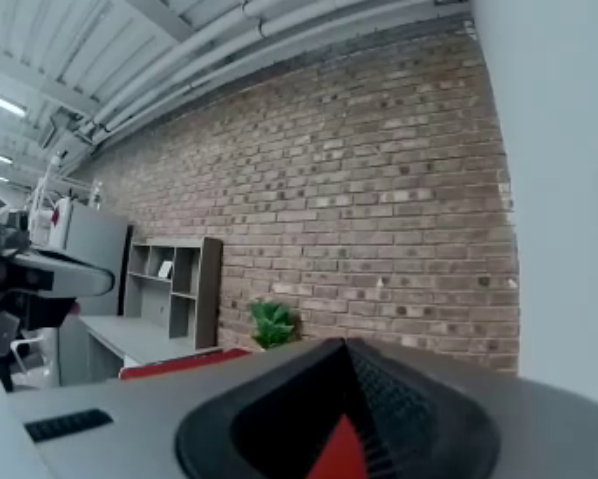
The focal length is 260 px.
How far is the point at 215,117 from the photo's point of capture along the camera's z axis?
186.5 centimetres

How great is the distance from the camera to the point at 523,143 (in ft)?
2.07

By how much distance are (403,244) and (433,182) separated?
0.956 feet

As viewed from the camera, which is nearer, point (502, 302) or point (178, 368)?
point (502, 302)

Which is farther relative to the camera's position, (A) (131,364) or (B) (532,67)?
(A) (131,364)

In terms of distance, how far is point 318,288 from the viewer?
1192 millimetres

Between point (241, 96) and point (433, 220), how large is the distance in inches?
61.99

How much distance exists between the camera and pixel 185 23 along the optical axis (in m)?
1.63

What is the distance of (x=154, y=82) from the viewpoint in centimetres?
197.9

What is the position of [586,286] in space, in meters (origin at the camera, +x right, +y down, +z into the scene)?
(0.584, 0.118, 0.348)

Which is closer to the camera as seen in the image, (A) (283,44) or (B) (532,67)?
(B) (532,67)

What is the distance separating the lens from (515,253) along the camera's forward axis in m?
0.76

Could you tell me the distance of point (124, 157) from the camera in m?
2.77

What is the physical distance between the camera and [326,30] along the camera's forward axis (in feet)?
4.35

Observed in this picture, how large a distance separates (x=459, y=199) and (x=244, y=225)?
1.11 metres

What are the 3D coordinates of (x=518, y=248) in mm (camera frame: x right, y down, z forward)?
(790, 50, 754)

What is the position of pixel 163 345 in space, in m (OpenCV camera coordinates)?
(-0.754, 0.585, 1.369)

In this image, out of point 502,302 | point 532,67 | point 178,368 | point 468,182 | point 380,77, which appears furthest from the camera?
point 380,77

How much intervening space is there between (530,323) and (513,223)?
0.37 metres

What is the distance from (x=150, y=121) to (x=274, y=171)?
81.51 inches

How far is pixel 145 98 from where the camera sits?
6.806 ft

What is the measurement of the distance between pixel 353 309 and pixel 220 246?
873 mm

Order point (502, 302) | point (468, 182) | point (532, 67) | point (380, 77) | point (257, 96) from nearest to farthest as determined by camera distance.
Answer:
point (532, 67)
point (502, 302)
point (468, 182)
point (380, 77)
point (257, 96)
